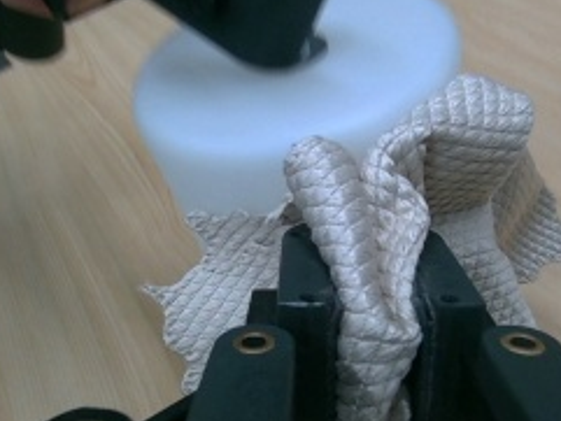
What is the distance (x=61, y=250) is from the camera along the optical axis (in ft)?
0.93

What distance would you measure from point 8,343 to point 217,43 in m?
0.20

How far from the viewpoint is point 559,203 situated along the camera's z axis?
0.22 meters

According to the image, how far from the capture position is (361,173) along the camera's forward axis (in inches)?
3.62

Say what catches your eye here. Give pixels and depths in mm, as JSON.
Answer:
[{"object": "white cup", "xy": [296, 91], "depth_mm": 116}]

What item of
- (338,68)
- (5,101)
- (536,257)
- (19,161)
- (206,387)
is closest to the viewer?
(206,387)

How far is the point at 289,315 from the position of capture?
76mm

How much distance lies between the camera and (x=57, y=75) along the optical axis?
434 mm

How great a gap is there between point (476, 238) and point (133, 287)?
0.18 m

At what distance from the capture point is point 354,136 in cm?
9.2

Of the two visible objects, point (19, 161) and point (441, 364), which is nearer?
point (441, 364)

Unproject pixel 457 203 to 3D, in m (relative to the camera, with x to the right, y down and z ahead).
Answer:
(0.041, -0.002, 0.116)

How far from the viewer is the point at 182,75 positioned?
0.13m

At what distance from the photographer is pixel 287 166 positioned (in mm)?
95

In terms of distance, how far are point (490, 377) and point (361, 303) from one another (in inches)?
0.90

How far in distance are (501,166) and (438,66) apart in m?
0.02

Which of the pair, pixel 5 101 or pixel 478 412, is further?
pixel 5 101

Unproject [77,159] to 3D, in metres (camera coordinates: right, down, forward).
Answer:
(-0.131, -0.033, 0.340)
